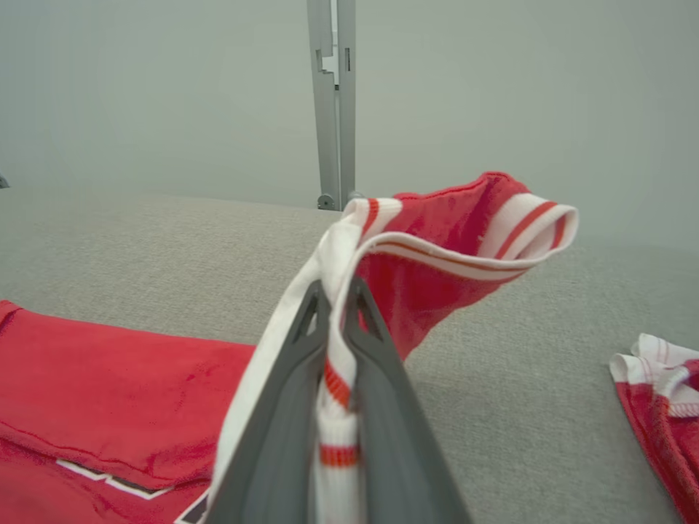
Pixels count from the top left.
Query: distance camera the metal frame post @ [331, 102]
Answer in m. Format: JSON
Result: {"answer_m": 0.649}
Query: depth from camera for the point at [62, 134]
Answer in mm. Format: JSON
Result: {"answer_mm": 811}
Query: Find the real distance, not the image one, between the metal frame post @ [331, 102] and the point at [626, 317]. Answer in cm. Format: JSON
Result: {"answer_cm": 55.2}
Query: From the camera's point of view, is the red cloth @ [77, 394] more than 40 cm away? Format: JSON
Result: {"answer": false}
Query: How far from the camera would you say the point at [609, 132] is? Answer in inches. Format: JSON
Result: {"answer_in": 23.0}
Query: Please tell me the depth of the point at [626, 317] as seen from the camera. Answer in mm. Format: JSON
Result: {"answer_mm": 281}
